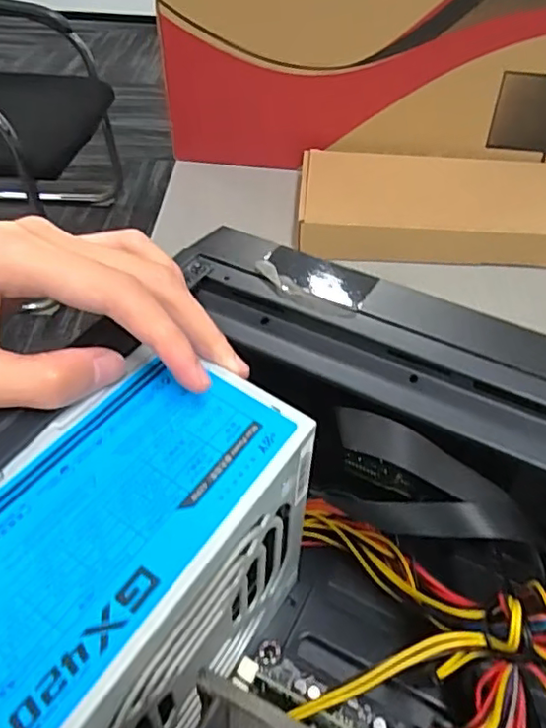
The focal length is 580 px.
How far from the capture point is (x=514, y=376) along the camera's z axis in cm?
24.6

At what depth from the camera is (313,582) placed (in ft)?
1.175

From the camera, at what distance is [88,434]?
0.236 metres

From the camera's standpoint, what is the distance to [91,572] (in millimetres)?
206

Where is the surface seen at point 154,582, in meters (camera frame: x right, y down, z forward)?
(-0.035, 0.065, 0.204)

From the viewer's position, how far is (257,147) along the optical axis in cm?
68.1

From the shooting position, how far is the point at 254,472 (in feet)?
0.746

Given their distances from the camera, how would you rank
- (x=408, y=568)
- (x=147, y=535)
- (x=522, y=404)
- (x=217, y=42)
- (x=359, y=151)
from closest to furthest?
(x=147, y=535), (x=522, y=404), (x=408, y=568), (x=217, y=42), (x=359, y=151)

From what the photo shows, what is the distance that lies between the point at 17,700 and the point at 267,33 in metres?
0.672

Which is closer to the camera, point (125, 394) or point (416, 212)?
point (125, 394)

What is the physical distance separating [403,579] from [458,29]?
1.681 feet

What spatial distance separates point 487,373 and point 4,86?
182.3 cm

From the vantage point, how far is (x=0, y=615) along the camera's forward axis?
0.199 metres

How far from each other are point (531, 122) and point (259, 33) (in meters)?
0.340

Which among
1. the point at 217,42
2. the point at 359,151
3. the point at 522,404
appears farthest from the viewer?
the point at 359,151

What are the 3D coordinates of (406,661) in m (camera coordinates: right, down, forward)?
(0.059, 0.123, 0.272)

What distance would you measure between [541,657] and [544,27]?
557 millimetres

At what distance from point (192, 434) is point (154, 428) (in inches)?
0.60

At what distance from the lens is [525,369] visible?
24.8 centimetres

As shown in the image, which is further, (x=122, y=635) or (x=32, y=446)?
(x=32, y=446)

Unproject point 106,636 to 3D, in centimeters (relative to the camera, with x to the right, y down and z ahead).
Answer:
(-4.6, 7.6, 19.4)

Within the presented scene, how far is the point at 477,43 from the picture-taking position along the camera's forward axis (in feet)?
1.773

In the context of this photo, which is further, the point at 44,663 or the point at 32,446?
the point at 32,446
